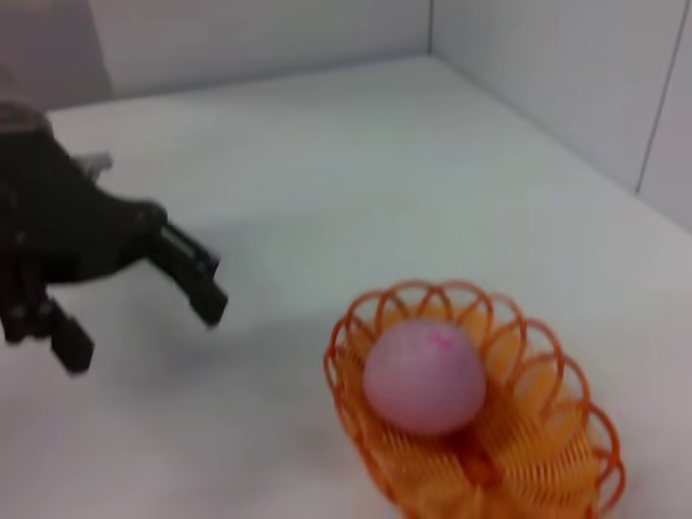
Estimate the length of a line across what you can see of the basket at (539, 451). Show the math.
Real size ≈ 13.4 cm
Edges: (334, 400), (590, 400)
Size in the image = 590 - 334 = 256 px
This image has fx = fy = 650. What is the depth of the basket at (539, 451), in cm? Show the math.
Depth = focal length × real size / size in the image = 650 × 13.4 / 256 = 34.0 cm
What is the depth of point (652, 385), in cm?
39.0
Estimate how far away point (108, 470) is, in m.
0.352
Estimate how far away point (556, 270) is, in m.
0.481
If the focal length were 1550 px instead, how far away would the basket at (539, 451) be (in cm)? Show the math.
Depth = focal length × real size / size in the image = 1550 × 13.4 / 256 = 81.1 cm
